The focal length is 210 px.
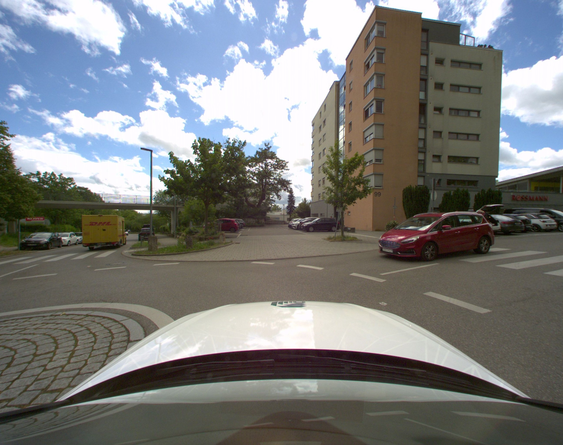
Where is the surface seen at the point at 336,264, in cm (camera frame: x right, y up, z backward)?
(178, -147, -730)

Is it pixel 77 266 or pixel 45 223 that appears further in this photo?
pixel 45 223

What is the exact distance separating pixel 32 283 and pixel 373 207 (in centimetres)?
2438

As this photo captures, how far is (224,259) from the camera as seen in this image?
8.93 meters

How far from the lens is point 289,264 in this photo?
7568mm

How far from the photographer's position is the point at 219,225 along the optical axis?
2224cm

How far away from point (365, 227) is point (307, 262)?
18956mm

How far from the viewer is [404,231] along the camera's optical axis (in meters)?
7.83

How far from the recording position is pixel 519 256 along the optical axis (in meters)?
7.16

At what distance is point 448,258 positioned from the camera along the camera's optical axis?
7387 mm

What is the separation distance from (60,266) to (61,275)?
3025 mm

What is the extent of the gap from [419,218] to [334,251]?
146 inches

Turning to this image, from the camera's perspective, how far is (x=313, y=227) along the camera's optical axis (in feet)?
77.2

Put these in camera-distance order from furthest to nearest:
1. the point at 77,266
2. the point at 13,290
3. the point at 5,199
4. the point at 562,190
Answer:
the point at 562,190 → the point at 5,199 → the point at 77,266 → the point at 13,290

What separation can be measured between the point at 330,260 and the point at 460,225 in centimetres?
497

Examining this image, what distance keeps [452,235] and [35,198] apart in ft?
84.9

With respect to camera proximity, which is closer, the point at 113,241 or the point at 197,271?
the point at 197,271

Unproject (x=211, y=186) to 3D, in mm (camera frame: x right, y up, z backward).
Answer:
(-5654, 2652, -16167)

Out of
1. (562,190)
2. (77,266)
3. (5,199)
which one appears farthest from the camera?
(562,190)

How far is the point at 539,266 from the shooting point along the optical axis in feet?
19.4

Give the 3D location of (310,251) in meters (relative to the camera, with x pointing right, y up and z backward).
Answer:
(1.23, -1.43, -10.21)

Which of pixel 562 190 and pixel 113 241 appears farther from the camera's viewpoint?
pixel 562 190

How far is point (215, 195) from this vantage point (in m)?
16.6
